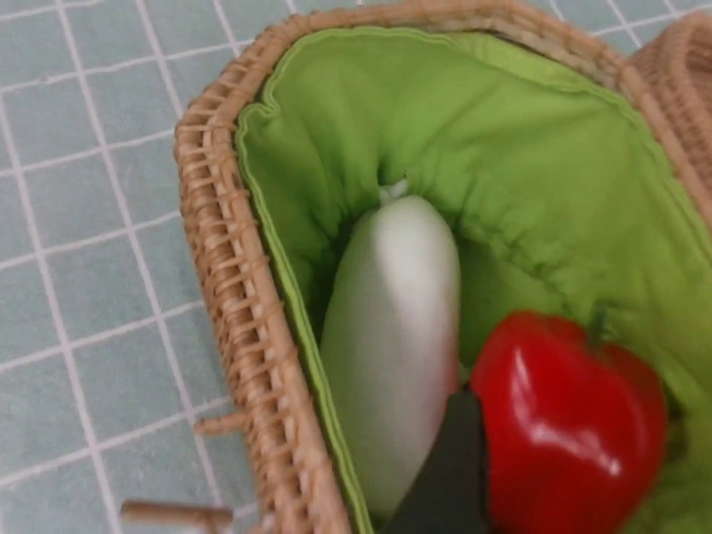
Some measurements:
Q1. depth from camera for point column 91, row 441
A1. Looks like 299 mm.

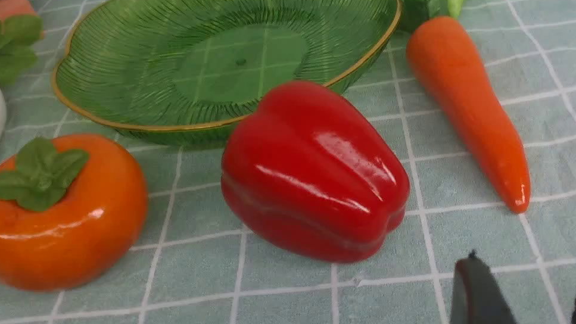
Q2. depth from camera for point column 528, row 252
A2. Looks like 248 mm.

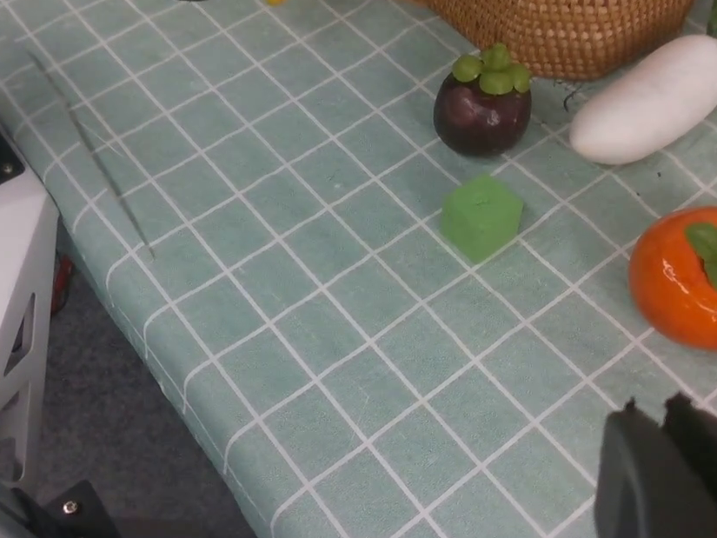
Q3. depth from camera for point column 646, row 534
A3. Looks like 83 mm.

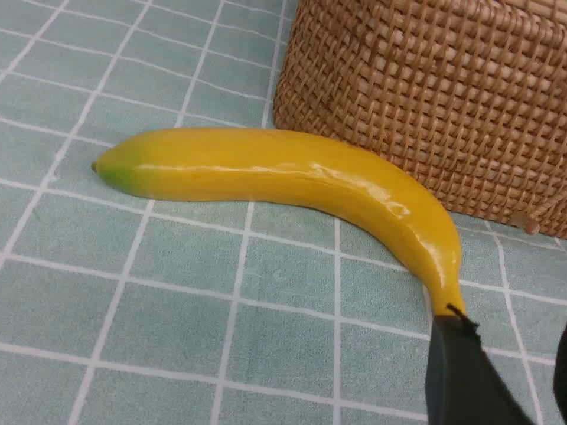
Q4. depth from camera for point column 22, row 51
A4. Looks like 328 mm.

